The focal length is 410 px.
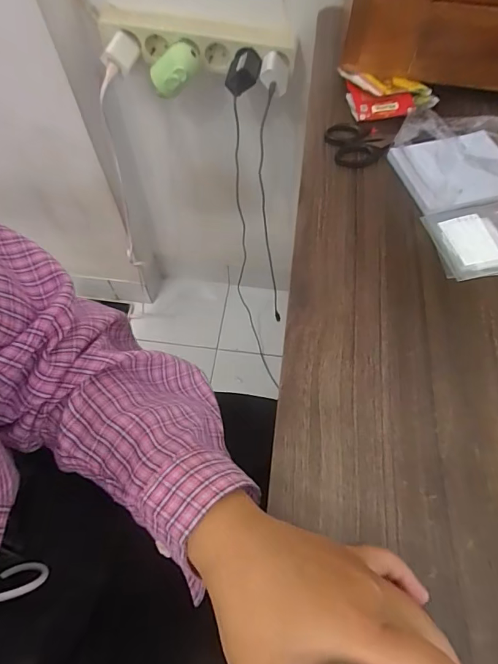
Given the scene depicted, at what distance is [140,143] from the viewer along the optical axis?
0.75 meters

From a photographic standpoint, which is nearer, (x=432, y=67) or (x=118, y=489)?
(x=118, y=489)

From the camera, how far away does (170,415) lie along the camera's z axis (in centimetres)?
26.2

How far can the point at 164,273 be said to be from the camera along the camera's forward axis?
1.20m

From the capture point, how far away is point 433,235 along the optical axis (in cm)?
34.3

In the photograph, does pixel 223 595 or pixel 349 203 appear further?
pixel 349 203

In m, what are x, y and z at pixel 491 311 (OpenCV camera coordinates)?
(0.193, -0.017, 0.312)

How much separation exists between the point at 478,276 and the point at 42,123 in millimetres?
709

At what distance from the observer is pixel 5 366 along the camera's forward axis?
0.24 metres

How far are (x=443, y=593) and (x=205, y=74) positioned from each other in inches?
27.11

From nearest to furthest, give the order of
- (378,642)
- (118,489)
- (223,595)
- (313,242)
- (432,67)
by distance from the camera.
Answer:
(378,642), (223,595), (118,489), (313,242), (432,67)

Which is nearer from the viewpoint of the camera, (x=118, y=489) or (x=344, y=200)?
(x=118, y=489)

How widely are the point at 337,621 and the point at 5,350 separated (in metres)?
0.21

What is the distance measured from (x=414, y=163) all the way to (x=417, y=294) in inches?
5.13

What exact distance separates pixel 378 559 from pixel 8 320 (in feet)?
0.80

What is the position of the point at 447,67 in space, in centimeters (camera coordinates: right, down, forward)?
(21.1, -28.3, 40.1)

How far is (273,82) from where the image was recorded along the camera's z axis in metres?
0.55

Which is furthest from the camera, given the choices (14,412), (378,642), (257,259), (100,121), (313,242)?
(257,259)

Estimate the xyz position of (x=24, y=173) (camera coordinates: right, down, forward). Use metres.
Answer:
(-0.414, -0.298, 0.752)

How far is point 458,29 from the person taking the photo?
368 mm

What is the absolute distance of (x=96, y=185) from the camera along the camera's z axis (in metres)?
0.77

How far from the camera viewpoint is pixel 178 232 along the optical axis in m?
0.99

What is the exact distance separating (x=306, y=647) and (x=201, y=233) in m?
0.90
